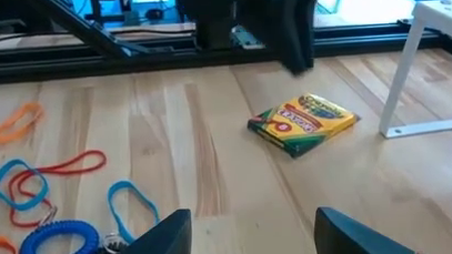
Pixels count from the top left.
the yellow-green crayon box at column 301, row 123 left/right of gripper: Right
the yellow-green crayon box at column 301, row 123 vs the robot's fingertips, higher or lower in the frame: Higher
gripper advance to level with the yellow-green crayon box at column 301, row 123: 28.3 cm
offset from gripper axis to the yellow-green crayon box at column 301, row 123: Right 7.0 cm; down 3.6 cm
